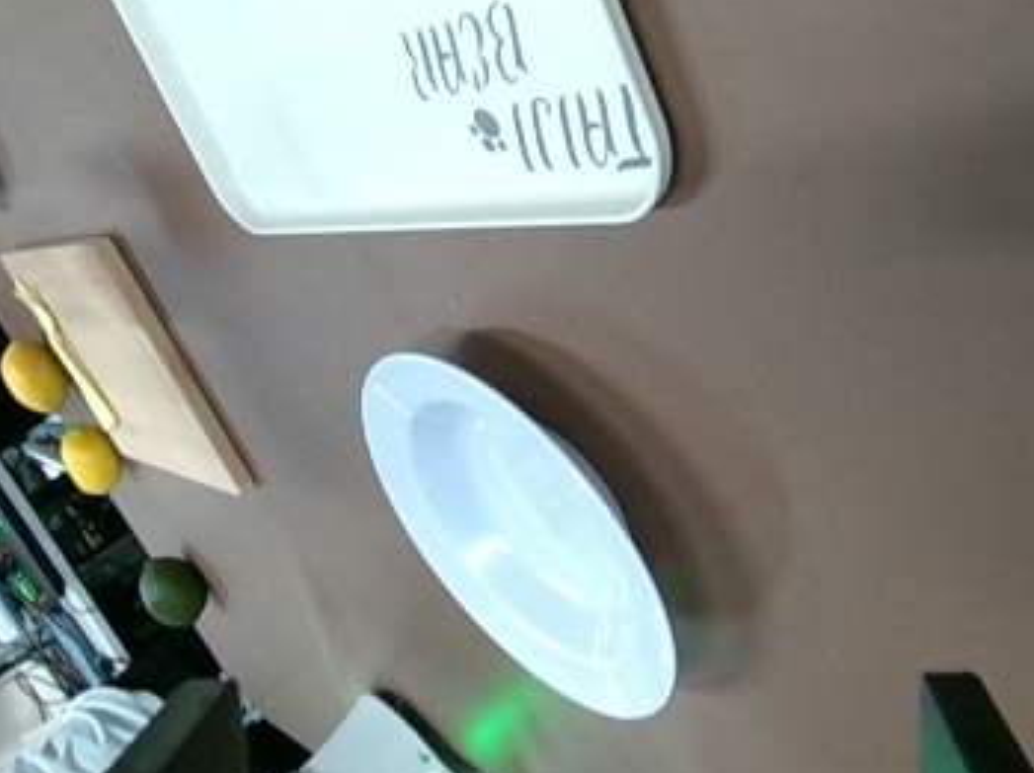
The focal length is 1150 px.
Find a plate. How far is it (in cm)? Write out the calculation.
Pixel: (514, 519)
Endpoints: (384, 359), (661, 706)
Apparent span = sqrt((661 - 384)**2 + (706 - 359)**2) = 444 px
True span ~ 21.3 cm
Depth = focal length * true span / apparent span = 1150 * 21.3 / 444 = 55.2 cm
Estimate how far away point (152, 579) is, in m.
1.300
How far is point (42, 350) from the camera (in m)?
1.196
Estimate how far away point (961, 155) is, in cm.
31.6
